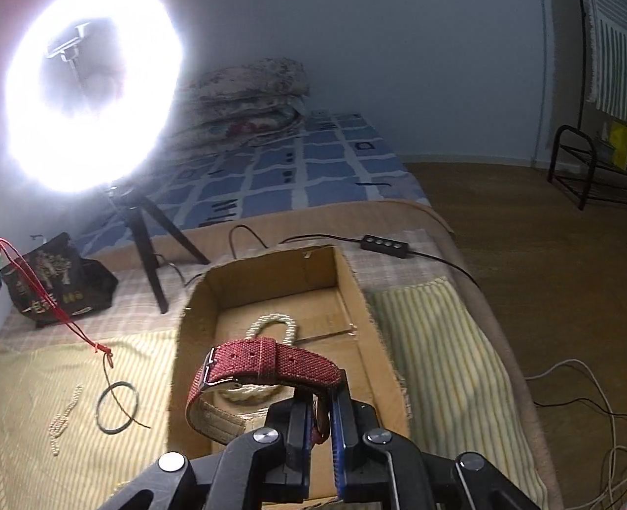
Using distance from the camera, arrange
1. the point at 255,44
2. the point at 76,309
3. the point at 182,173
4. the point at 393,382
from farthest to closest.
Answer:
the point at 255,44 > the point at 182,173 > the point at 76,309 > the point at 393,382

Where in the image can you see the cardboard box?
(351, 294)

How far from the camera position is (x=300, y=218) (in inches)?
21.08

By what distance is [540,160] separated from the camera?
1496 mm

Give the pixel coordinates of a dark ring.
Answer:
(117, 406)

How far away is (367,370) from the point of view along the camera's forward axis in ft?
0.865

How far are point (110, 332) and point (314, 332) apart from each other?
309 mm

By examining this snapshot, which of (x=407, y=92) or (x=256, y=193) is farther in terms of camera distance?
(x=407, y=92)

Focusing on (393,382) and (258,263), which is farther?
(258,263)

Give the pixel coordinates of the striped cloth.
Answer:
[17,447]

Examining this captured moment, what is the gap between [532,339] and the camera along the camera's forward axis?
24.39 inches

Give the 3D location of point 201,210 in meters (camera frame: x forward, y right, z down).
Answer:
(0.674, -0.260, -0.108)

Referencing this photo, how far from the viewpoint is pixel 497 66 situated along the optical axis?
121.4cm

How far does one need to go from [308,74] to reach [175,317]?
1.384 meters

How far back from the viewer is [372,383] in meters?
0.251

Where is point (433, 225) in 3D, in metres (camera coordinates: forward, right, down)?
(0.481, 0.200, -0.054)

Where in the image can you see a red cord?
(44,296)

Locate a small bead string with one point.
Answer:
(63, 419)

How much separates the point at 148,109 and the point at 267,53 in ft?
4.194

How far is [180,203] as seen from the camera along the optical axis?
28.77 inches

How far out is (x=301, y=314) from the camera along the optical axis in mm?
341

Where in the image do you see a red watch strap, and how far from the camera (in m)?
(263,360), 0.097 m

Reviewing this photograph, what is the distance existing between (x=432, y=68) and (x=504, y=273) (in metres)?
1.131
